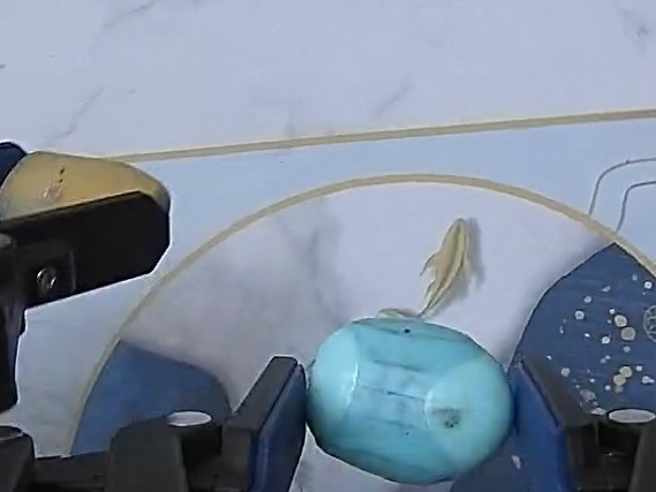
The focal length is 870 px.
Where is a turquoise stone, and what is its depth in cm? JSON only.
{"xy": [406, 400], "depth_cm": 12.9}
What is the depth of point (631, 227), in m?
0.298
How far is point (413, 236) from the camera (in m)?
0.312
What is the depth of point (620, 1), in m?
0.348
